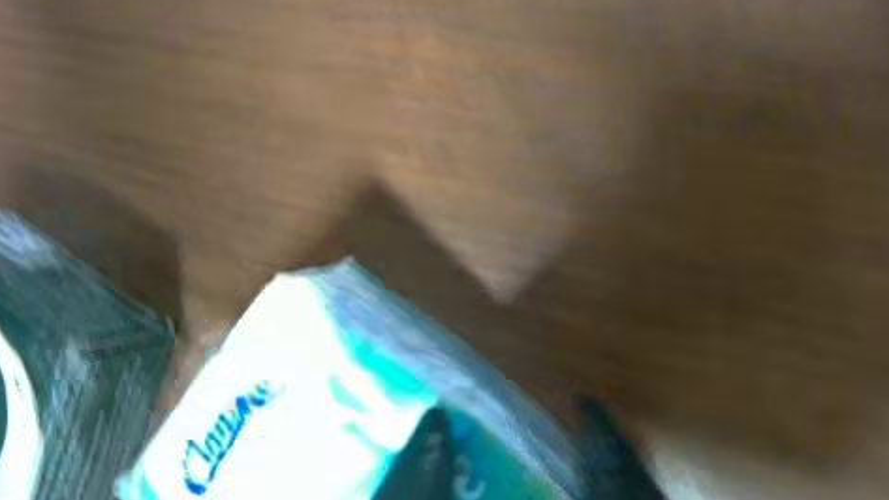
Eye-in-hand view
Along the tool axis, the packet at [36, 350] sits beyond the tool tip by 1.0 inches.
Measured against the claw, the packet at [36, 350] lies left.
